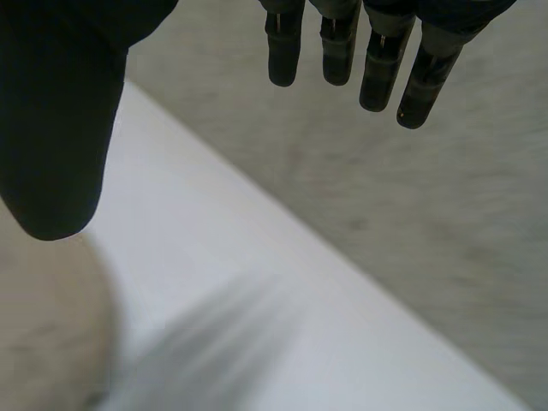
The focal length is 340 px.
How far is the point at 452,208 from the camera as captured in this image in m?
0.577

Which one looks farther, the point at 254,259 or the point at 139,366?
the point at 254,259

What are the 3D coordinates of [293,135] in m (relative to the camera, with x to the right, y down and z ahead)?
(0.045, -0.135, 0.680)

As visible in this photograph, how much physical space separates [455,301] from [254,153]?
18.77 inches

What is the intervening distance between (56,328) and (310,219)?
18.33 inches

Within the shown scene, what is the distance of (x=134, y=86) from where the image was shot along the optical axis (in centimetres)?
81.3

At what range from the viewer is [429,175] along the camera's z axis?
23.02 inches

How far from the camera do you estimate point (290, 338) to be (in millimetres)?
481

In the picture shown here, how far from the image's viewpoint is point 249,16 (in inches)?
26.91

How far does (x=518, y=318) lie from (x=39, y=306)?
698 mm

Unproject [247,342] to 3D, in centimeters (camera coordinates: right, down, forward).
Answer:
(-3.1, 18.7, 45.1)

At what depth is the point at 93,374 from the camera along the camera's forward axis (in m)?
0.344

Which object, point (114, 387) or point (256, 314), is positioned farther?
point (256, 314)

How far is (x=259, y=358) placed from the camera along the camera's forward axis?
17.37 inches

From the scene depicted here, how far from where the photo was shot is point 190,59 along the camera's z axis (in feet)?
2.488

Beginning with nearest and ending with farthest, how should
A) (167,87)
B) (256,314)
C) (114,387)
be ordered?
(114,387)
(256,314)
(167,87)

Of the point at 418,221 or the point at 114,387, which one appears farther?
the point at 418,221

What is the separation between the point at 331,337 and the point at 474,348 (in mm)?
290

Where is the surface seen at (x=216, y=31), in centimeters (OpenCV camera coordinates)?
(-11.8, -36.9, 72.1)

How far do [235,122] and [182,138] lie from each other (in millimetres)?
120

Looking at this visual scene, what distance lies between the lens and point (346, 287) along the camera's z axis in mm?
603

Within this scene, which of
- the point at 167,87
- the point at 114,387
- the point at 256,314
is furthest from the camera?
the point at 167,87

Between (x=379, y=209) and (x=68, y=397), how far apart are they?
533 millimetres
